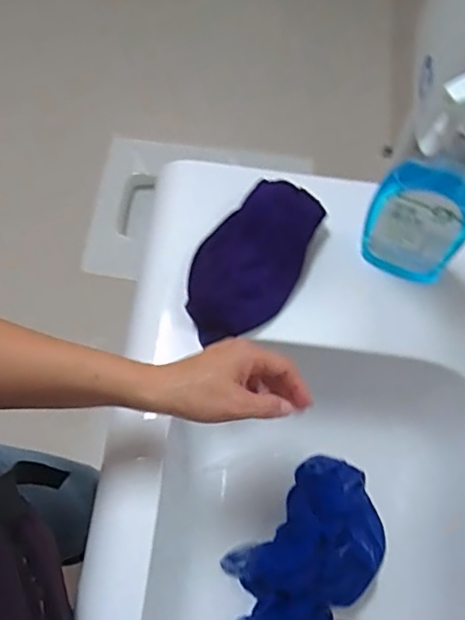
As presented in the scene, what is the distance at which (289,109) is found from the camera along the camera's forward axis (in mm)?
2192

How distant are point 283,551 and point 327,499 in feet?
0.240

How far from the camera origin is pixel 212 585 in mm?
597

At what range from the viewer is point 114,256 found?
161.1cm

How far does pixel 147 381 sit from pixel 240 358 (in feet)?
0.247

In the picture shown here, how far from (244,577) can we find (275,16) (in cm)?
198.2

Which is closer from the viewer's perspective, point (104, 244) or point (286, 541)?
point (286, 541)

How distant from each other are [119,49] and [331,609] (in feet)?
6.337

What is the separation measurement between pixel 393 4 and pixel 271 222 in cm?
167.8

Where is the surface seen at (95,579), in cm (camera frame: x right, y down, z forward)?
(-12.3, 24.3, 50.8)

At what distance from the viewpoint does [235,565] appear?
23.87 inches

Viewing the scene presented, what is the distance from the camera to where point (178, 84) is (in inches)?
84.17

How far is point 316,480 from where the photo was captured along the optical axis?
2.094ft

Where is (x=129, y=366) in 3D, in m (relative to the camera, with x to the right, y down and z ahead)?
(-0.080, 0.045, 0.452)

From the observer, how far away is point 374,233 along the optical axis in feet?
1.943

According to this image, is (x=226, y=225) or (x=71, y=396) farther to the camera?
(x=226, y=225)

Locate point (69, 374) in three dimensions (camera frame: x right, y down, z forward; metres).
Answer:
(-0.120, 0.049, 0.432)

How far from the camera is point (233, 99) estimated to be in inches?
86.41

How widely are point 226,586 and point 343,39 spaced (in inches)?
76.85

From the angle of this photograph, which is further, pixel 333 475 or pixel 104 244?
pixel 104 244

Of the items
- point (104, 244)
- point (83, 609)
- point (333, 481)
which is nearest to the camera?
point (83, 609)

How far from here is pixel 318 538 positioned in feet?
1.972

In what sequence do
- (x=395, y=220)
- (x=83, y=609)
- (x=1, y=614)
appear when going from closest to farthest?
(x=1, y=614) → (x=83, y=609) → (x=395, y=220)
